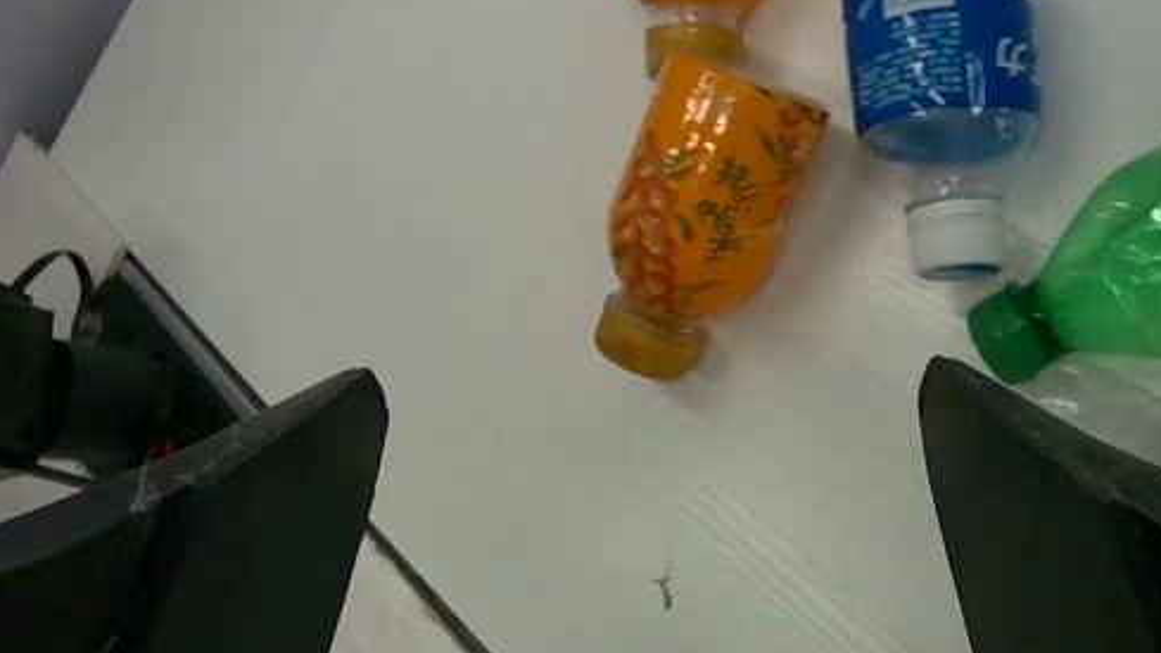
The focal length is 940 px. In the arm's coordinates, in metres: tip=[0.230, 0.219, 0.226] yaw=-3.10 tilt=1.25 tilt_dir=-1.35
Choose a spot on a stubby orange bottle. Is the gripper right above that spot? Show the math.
Stubby orange bottle: pixel (722, 150)
Spot straight below the gripper: (952, 491)
Error right in the picture ≈ -0.048 m
Error up in the picture ≈ 0.107 m
Picture right, in the arm's axes = (cos(yaw), sin(yaw)) = (cos(-3.10), sin(-3.10)) = (-0.999, -0.042)
Picture up, in the arm's axes = (-sin(yaw), cos(yaw)) = (0.042, -0.999)
Move = error right · picture right + error up · picture up = -0.048 · (-0.999, -0.042) + 0.107 · (0.042, -0.999) = (0.052, -0.105) m
Goal = tip + move = (0.230, 0.219) + (0.052, -0.105) = (0.282, 0.114) m
Length of the move = √(0.052² + (-0.105)²) = 0.117 m
Lined up (within 0.02 m)? 0.117 ≥ 0.02, so no
